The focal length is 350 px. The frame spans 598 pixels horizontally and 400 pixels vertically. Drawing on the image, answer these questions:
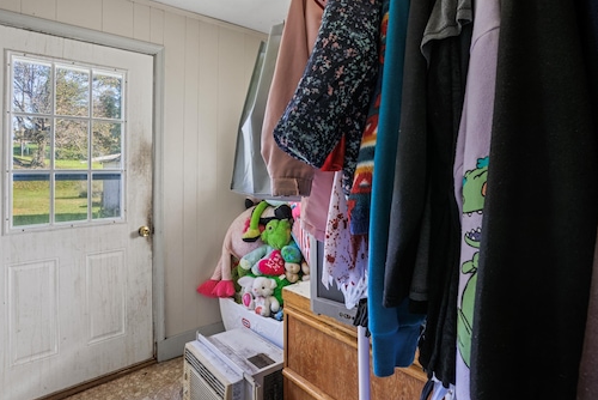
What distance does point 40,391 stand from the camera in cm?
183

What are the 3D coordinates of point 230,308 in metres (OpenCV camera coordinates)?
(-0.45, 0.70, 2.29)

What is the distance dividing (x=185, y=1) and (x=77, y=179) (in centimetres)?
123

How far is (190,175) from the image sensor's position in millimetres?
2294

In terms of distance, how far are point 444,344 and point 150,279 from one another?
80.0 inches

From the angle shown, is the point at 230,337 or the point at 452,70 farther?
the point at 230,337

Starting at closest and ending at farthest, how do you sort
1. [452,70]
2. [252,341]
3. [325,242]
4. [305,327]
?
[452,70] → [325,242] → [305,327] → [252,341]

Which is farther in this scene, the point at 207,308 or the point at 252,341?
the point at 207,308

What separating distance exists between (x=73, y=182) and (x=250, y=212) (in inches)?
42.3

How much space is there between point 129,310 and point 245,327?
0.71m

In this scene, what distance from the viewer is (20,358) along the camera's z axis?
5.80ft

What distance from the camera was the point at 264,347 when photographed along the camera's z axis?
1804 millimetres

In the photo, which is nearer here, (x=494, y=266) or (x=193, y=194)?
(x=494, y=266)

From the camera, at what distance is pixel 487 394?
0.36m

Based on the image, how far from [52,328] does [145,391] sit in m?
0.60

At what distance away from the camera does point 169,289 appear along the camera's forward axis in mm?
2246

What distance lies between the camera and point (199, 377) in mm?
1670

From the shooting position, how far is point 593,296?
11.8 inches

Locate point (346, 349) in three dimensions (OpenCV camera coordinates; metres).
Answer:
(0.17, 0.53, 1.29)

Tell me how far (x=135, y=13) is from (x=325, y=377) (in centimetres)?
218

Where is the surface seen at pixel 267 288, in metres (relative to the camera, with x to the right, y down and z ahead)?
(-0.19, 0.51, 2.06)

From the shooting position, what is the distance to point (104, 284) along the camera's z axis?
200cm

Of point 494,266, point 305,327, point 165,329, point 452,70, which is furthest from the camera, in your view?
point 165,329
